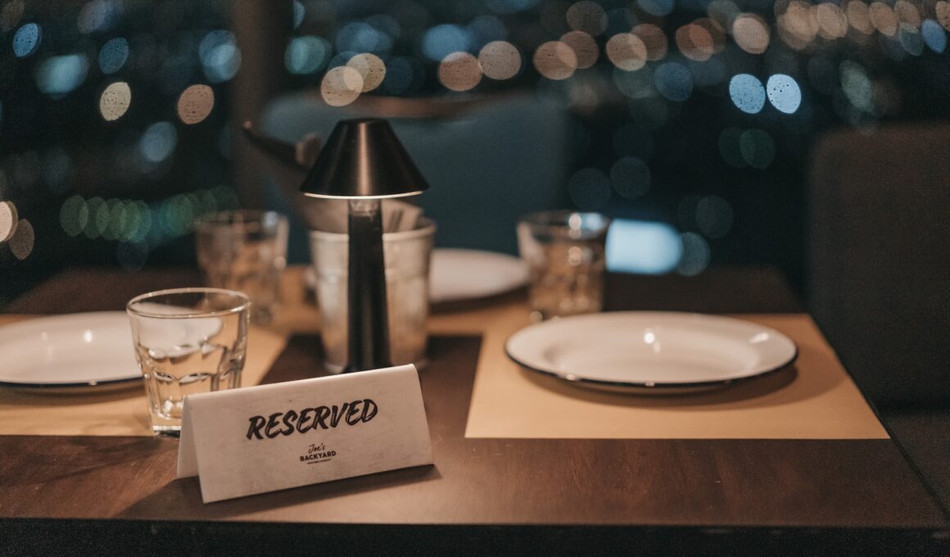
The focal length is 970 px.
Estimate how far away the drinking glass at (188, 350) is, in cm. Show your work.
Edge pixels: (179, 288), (179, 431)
Real size ≈ 14.1 cm
Size in the image = 431 − 288 = 143 px
Depth = focal length × real size / size in the image = 970 × 14.1 / 143 = 95.6 cm
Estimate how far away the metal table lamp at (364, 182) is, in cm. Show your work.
Edge pixels: (335, 124), (391, 365)
Real size ≈ 26.2 cm
Size in the image = √((391 − 335)² + (365 − 124)²) = 247 px
Depth = focal length × real size / size in the image = 970 × 26.2 / 247 = 102.9 cm
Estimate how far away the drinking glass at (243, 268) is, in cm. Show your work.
Edge pixels: (254, 209), (255, 323)
Real size ≈ 16.3 cm
Size in the image = √((255 − 254)² + (323 − 209)²) = 114 px
Depth = focal length × real size / size in the image = 970 × 16.3 / 114 = 138.7 cm
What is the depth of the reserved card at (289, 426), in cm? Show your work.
Edge pixels: (177, 453), (425, 411)
Real size ≈ 21.7 cm
Size in the image = √((425 − 177)² + (453 − 411)²) = 252 px
Depth = focal length × real size / size in the image = 970 × 21.7 / 252 = 83.5 cm
